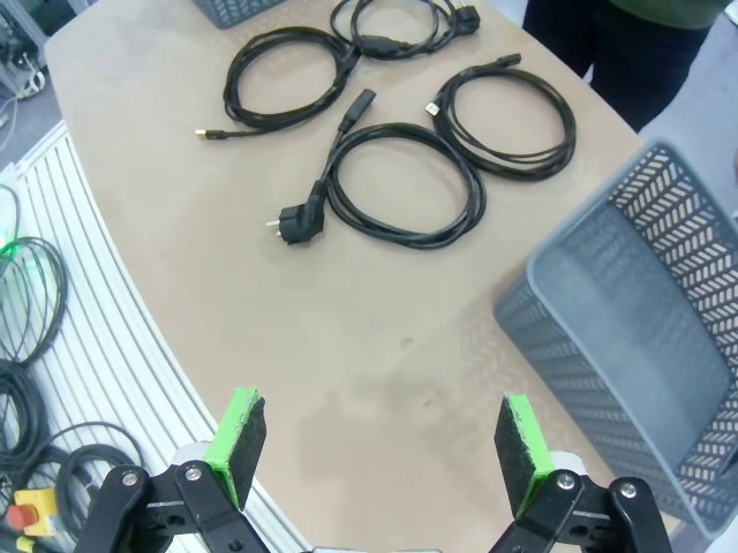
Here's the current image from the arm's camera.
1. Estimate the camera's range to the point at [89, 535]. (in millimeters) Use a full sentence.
The depth at the point at [89, 535] is 61mm.
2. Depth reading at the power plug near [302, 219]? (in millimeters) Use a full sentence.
The range from the camera to the power plug near [302, 219] is 381mm.
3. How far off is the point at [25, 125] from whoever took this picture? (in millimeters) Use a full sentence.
Seen from the camera, the point at [25, 125] lies at a depth of 1034mm.
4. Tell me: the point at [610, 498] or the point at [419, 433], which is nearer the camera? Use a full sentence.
Between the point at [419, 433] and the point at [610, 498], the nearer to the camera turns out to be the point at [610, 498].
